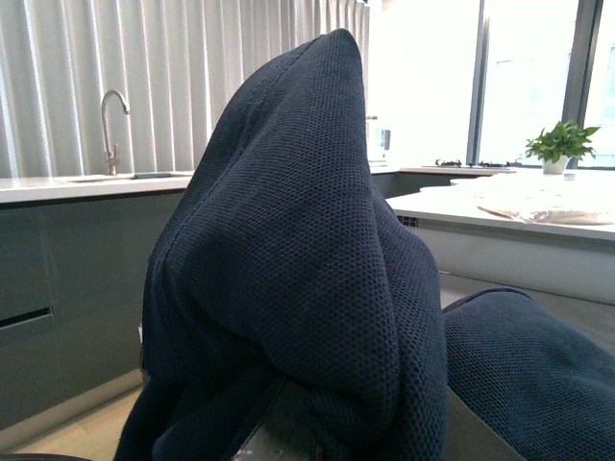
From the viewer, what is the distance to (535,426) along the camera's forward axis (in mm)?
101

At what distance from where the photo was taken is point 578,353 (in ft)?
0.40

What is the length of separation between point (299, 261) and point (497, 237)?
2.471 ft

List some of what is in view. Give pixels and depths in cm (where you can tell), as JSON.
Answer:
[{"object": "potted plant", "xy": [562, 144]}, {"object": "tap", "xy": [106, 130], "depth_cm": 167.6}]

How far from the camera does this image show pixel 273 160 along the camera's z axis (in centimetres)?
8.3

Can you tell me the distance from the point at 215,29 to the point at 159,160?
79.2 centimetres

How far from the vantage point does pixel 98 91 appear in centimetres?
165.0

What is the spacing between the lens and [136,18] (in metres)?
1.73

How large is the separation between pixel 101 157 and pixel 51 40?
1.556 feet

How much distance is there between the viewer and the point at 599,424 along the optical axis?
103mm

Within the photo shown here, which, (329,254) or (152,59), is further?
(152,59)

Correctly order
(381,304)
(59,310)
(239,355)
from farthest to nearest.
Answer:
(59,310), (239,355), (381,304)

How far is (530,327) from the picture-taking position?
0.406 ft

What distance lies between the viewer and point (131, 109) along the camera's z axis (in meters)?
1.77

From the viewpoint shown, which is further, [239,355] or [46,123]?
[46,123]

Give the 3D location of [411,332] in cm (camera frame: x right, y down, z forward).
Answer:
(1.8, 1.7, 6.6)

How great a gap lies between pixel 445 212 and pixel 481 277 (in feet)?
0.48

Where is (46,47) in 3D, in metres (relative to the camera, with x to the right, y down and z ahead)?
(-1.027, -0.739, 1.489)
